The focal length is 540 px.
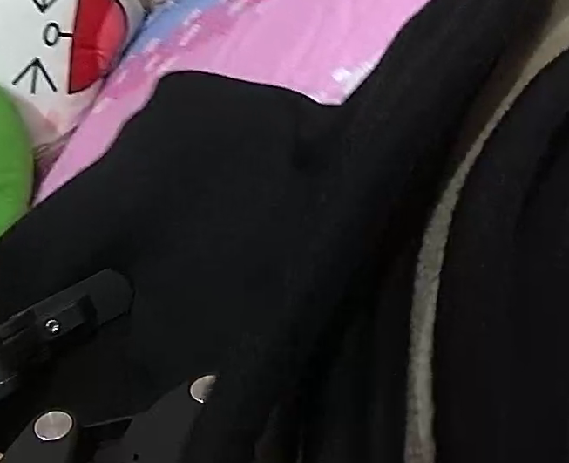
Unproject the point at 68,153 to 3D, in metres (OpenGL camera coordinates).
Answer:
(-0.335, 0.105, -0.776)

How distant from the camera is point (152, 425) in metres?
0.086

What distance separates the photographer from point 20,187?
797 millimetres

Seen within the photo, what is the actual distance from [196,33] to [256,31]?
18.4 centimetres

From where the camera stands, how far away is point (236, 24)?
22.83 inches

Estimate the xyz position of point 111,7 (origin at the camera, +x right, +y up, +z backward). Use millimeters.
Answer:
(-324, 374, -866)

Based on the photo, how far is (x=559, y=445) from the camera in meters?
0.068

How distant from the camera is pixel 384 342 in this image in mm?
81

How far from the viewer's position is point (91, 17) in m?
0.849

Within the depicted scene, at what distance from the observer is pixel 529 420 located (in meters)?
0.070

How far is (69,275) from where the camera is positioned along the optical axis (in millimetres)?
211

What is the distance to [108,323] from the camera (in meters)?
0.203

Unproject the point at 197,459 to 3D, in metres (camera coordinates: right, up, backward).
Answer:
(-0.014, -0.032, -0.071)
